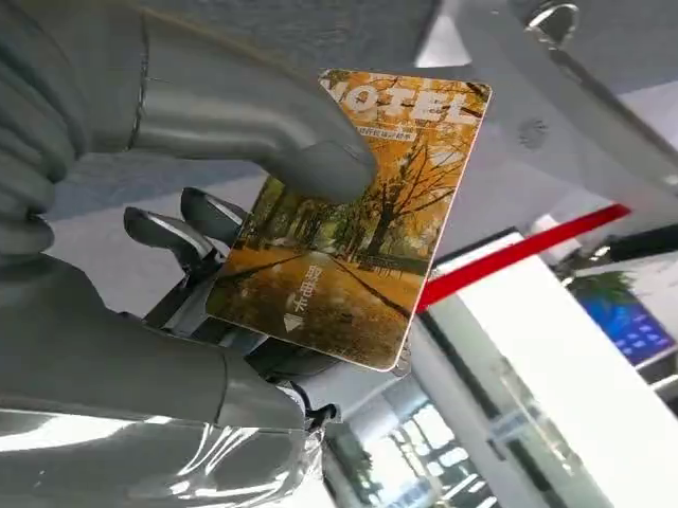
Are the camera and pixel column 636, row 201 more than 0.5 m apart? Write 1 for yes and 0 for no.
1

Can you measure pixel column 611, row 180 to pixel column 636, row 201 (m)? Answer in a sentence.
Pixel column 611, row 180 and pixel column 636, row 201 are 0.082 m apart.

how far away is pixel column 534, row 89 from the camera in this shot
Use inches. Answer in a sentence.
From the viewpoint of this photo, pixel column 534, row 89 is 50.4 in away.

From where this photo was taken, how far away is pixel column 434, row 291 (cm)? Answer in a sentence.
The distance from the camera to pixel column 434, row 291 is 91.3 cm.

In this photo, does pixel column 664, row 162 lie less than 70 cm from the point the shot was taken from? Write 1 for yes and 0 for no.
0

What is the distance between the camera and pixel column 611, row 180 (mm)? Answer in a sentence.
Measured from the camera, pixel column 611, row 180 is 1161 mm away.

